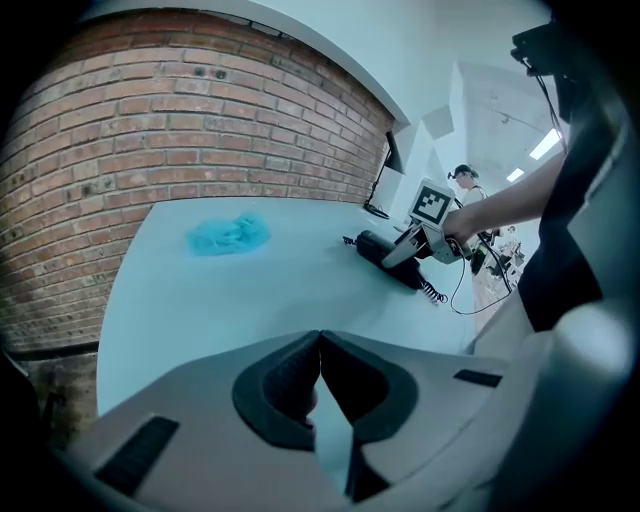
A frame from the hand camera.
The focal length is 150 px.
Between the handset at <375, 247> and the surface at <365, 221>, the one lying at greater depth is the surface at <365, 221>.
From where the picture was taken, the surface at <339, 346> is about 8 cm away.
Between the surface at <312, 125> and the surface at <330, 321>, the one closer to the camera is the surface at <330, 321>.
